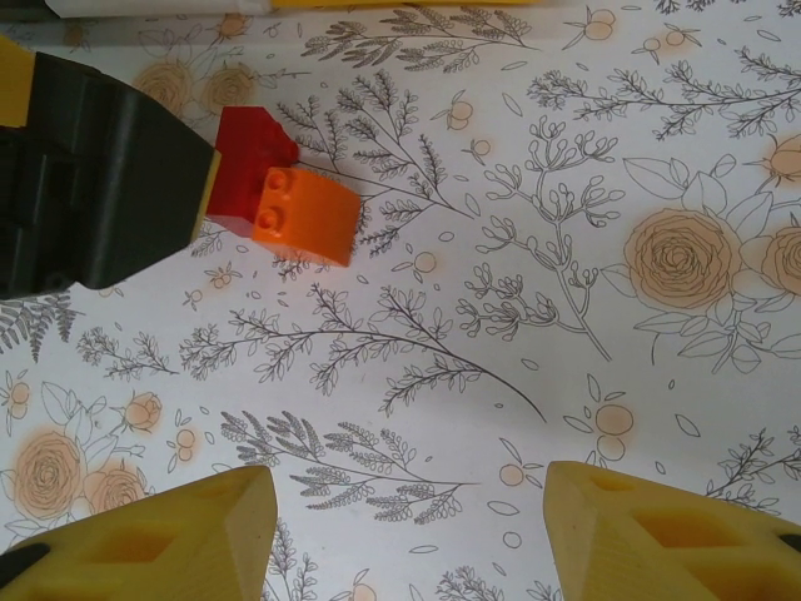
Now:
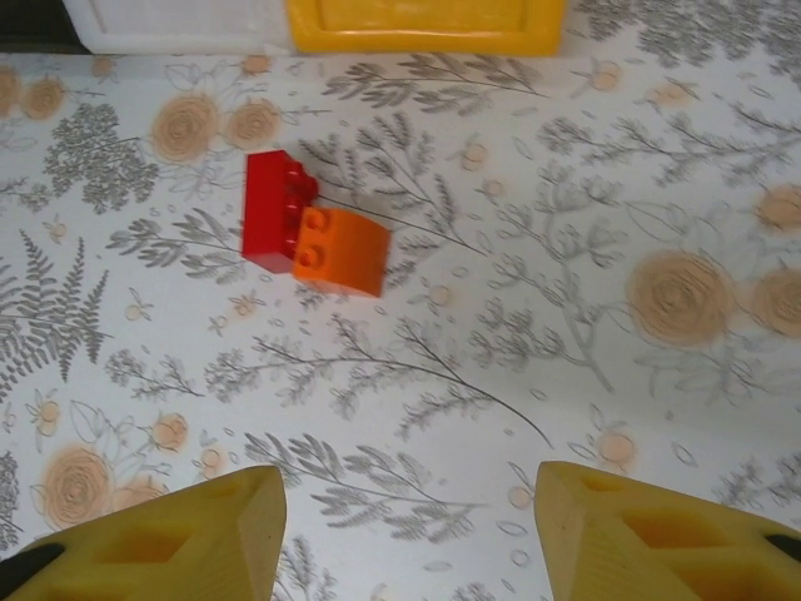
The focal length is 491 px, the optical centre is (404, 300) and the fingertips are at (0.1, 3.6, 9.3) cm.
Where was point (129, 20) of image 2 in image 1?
out of view
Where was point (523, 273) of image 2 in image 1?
[514, 236]
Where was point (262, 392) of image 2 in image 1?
[238, 368]
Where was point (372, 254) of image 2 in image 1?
[345, 218]
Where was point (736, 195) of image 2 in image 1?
[743, 147]
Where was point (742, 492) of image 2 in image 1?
[752, 466]
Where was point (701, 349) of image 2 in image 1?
[706, 313]
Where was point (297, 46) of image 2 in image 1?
[272, 4]
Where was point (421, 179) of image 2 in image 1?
[404, 141]
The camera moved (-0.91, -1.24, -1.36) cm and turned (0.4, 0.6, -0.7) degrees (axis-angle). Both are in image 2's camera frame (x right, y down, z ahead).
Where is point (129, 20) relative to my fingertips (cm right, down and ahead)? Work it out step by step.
In image 1: out of view, so can't triangulate
Estimated depth ≈ 24.1 cm
Right of the camera ≈ -13.7 cm
Down from the camera ≈ -13.9 cm
From the fingertips = (right, down, depth) − fingertips = (-13.7, -13.9, 24.1) − (0.1, 3.6, 9.3) = (-13.8, -17.5, 14.8) cm
Between the fingers? no
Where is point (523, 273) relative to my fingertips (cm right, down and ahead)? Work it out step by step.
In image 1: (514, 236)
Lens distortion: small
Without the rotation = (514, 236) rotated by (-0.4, -0.6, 0.7) degrees = (509, 241)
Disparity in y = 241 − 273 = -32 px
Pixels from centre = 241 − 300 = -59 px
Depth = (focal length × move down − pixels from centre × move ahead) ÷ disparity = (491 × (-1.24) − (-59) × (-1.36)) ÷ (-32) = (-608.84 − 80.24) ÷ (-32) = -689.08 ÷ (-32) = 21.5 cm
Right of the camera = (x − centre x) × depth ÷ focal length = (523 − 404) × 21.5 ÷ 491 = 5.2 cm
Down from the camera = (y − centre y) × depth ÷ focal length = (273 − 300) × 21.5 ÷ 491 = -1.2 cm
From the fingertips = (right, down, depth) − fingertips = (5.2, -1.2, 21.5) − (0.1, 3.6, 9.3) = (5.1, -4.8, 12.2) cm
Between the fingers? no
